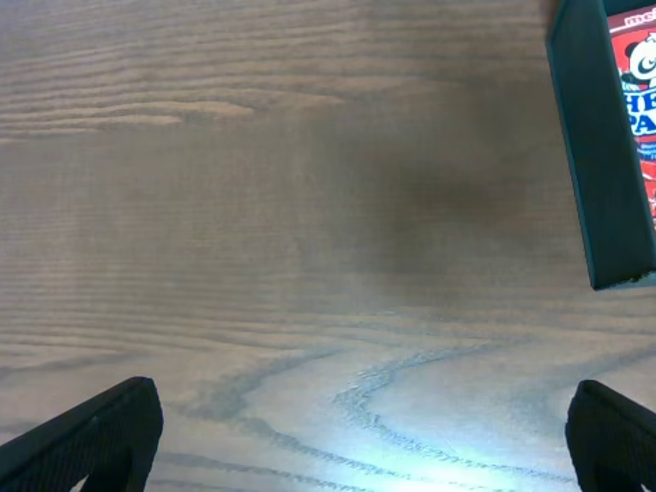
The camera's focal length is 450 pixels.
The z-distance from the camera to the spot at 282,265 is 32cm.
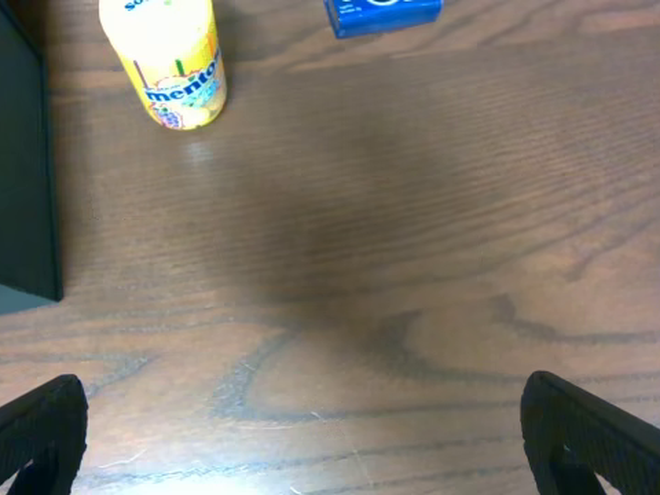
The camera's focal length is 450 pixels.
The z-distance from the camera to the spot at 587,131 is 32cm.
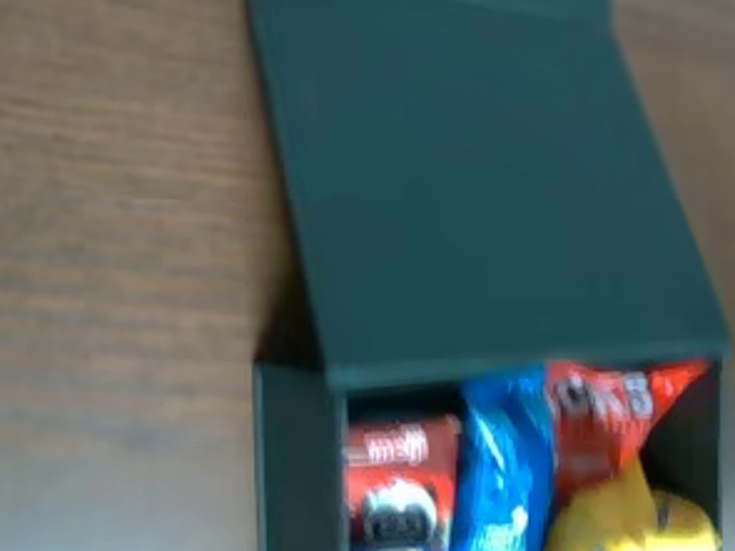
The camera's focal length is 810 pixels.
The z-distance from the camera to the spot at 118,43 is 31cm.
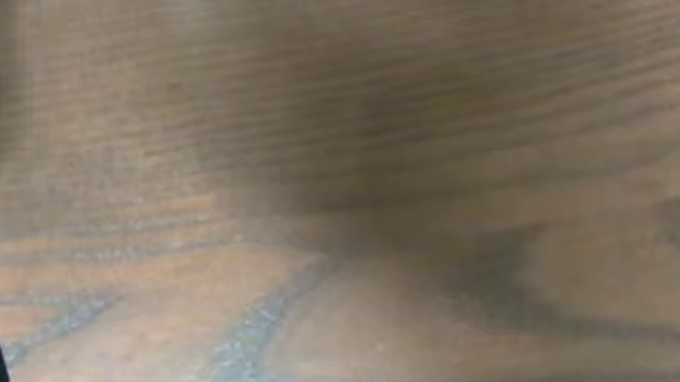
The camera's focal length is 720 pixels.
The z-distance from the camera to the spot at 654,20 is 29cm.
